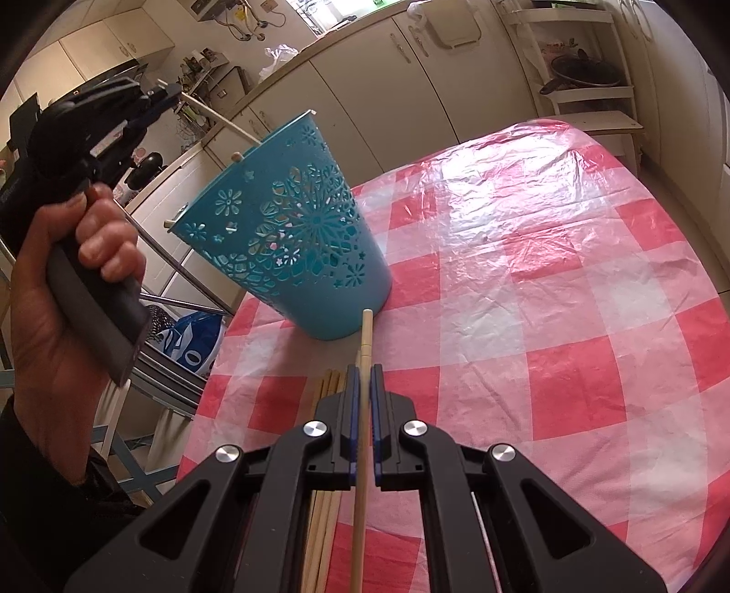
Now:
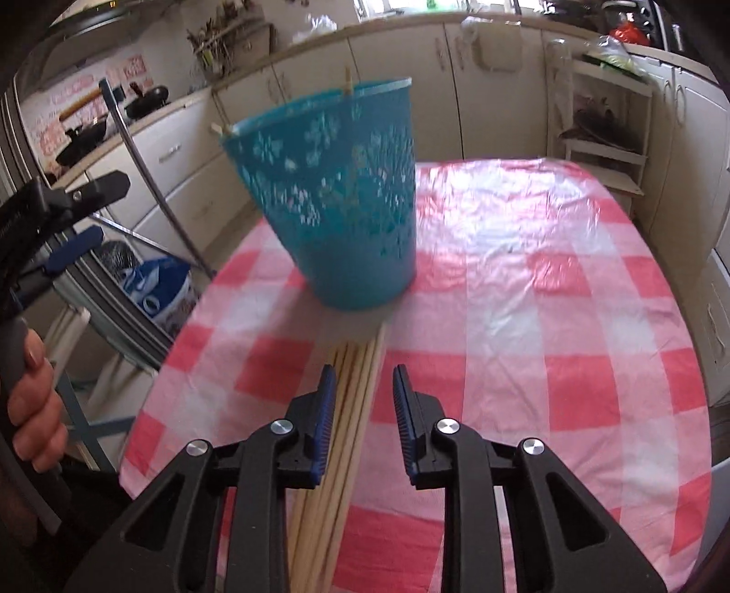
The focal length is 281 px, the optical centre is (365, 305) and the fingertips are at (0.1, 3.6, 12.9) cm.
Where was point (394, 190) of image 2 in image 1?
[322, 225]
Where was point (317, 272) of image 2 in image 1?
[290, 314]
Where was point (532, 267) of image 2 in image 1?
[510, 251]
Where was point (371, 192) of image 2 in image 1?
[296, 236]
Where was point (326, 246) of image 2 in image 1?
[283, 292]
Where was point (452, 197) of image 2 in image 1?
[425, 196]
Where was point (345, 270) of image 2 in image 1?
[310, 308]
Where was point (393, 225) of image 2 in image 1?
[336, 257]
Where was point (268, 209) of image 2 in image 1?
[226, 273]
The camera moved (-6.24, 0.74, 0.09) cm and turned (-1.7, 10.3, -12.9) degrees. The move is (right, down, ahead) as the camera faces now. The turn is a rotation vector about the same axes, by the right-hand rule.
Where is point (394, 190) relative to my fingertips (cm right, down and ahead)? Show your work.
Same point in image 1: (322, 225)
Lens distortion: small
Without the rotation = (322, 225) rotated by (1.7, -10.3, 12.9) degrees = (289, 199)
Parallax in x = 289 − 394 = -105 px
Pixels from centre = 289 − 365 = -76 px
Depth = (focal length × move right − pixels from centre × move ahead) / parallax = (281 × (-6.24) − (-76) × 0.09) / (-105) = (-1753.44 − (-6.84)) / (-105) = -1746.6 / (-105) = 16.6 cm
Right of the camera ≈ 1.9 cm
Down from the camera ≈ -7.2 cm
Offset = (right, down, depth) − fingertips = (1.9, -7.2, 16.6) − (0.1, 3.6, 12.9) = (1.8, -10.8, 3.7) cm
Would closing now pinch that exact spot? no
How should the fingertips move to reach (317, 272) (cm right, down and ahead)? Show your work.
Same point in image 1: (290, 314)
Lens distortion: small
Without the rotation = (290, 314) rotated by (1.7, -10.3, 12.9) degrees = (234, 282)
Parallax in x = 234 − 317 = -83 px
Pixels from centre = 234 − 365 = -131 px
Depth = (focal length × move right − pixels from centre × move ahead) / parallax = (281 × (-6.24) − (-131) × 0.09) / (-83) = (-1753.44 − (-11.79)) / (-83) = -1741.65 / (-83) = 21.0 cm
Right of the camera = (x − centre x) × depth / focal length = (317 − 365) × 21.0 / 281 = -3.6 cm
Down from the camera = (y − centre y) × depth / focal length = (272 − 305) × 21.0 / 281 = -2.5 cm
Offset = (right, down, depth) − fingertips = (-3.6, -2.5, 21.0) − (0.1, 3.6, 12.9) = (-3.7, -6.1, 8.1) cm
Would closing now pinch that exact spot? no
